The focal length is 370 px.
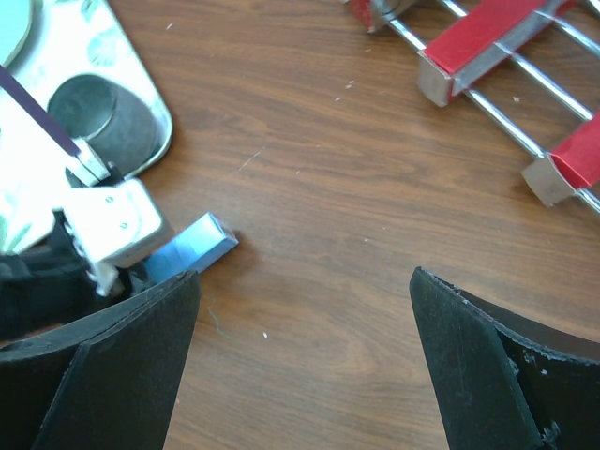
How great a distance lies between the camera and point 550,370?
64mm

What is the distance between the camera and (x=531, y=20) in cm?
33.1

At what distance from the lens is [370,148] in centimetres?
39.9

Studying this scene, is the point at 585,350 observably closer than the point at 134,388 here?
Yes

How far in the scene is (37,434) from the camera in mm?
64

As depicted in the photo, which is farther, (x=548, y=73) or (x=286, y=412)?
(x=548, y=73)

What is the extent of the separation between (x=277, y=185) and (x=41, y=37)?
0.43 metres

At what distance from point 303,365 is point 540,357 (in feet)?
1.02

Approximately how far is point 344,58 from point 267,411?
1.290ft

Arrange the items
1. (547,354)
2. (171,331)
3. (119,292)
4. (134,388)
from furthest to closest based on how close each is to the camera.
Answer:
(119,292), (171,331), (134,388), (547,354)

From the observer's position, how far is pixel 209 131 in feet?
1.45

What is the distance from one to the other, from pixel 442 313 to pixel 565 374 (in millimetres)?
54

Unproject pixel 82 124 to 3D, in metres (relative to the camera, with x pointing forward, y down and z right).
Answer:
(0.402, -0.117, -0.248)

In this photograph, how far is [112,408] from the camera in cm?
8.3

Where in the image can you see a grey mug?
[104, 116]

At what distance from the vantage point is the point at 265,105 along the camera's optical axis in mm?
437

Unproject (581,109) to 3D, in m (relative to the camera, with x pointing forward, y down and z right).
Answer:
(0.342, -0.114, 0.257)

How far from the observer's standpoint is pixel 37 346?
7.1 centimetres

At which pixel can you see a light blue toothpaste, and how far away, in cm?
[198,244], 34.8 cm
